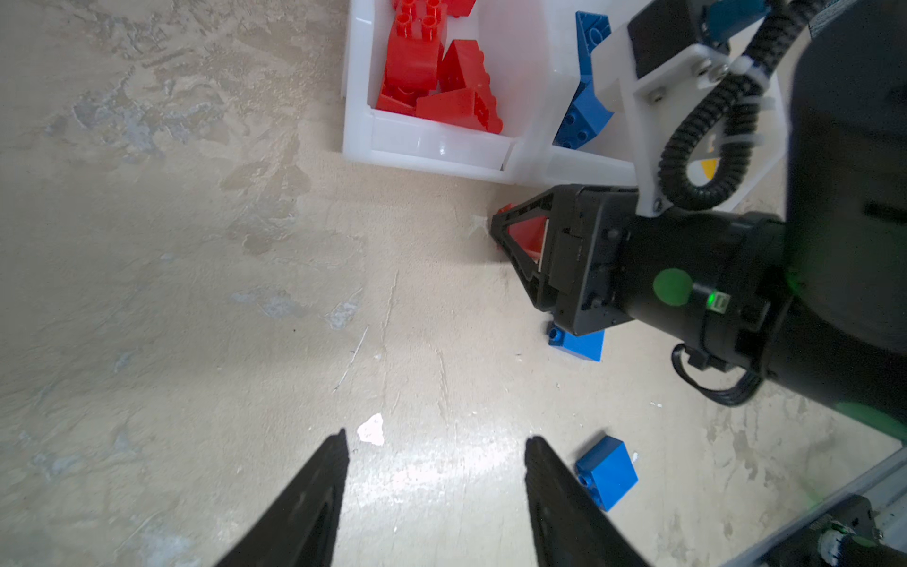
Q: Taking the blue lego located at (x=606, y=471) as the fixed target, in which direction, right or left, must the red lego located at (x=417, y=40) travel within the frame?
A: Right
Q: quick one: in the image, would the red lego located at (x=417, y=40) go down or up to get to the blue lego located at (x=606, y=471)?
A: Down
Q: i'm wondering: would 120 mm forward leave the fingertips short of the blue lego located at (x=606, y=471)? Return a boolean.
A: False
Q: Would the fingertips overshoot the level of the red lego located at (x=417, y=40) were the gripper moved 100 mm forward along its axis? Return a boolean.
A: False
